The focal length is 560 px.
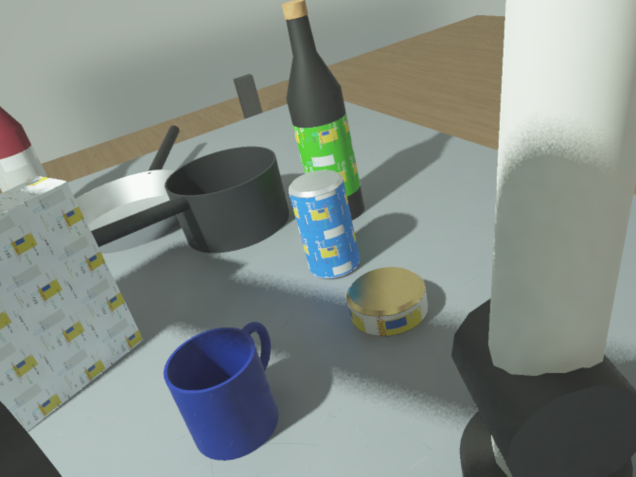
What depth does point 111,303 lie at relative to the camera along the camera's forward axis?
0.63m

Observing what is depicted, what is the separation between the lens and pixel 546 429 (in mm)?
309

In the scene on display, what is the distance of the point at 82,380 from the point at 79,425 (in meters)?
0.06

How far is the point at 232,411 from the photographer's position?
1.522ft

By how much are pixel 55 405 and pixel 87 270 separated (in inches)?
5.73

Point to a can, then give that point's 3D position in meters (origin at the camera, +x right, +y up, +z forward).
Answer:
[387,301], at (0.072, -0.065, 0.574)

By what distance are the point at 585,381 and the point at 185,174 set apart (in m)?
0.71

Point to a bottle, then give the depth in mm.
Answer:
(319, 109), 727 mm

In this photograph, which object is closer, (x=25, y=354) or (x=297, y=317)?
(x=25, y=354)

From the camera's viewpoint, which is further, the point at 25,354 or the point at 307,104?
the point at 307,104

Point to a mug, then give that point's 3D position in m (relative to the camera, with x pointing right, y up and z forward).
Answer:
(228, 405), at (-0.073, -0.137, 0.460)

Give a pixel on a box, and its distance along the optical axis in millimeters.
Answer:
(23,297), 552 millimeters

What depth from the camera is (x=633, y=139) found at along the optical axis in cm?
25.0

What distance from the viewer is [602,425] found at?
12.38 inches

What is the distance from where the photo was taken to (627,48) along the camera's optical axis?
0.742 feet

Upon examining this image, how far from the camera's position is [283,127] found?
125.7cm

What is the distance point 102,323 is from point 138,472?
18.6 centimetres

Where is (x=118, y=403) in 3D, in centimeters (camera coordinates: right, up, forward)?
(-20.6, -17.1, 58.4)

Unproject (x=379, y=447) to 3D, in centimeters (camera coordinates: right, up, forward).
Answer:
(5.2, -17.4, 46.5)

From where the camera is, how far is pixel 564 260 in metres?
0.28
